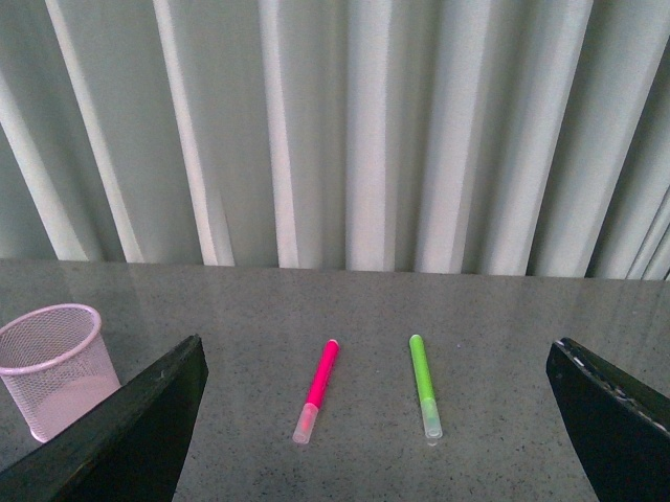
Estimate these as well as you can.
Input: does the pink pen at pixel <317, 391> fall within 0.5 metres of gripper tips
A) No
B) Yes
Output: B) Yes
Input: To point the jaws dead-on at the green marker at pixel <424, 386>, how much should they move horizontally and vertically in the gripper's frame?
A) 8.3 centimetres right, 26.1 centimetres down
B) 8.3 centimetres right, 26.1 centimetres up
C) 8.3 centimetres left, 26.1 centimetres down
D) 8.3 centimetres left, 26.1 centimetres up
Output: A) 8.3 centimetres right, 26.1 centimetres down
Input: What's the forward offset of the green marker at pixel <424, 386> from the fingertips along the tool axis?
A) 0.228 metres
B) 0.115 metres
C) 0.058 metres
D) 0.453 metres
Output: A) 0.228 metres
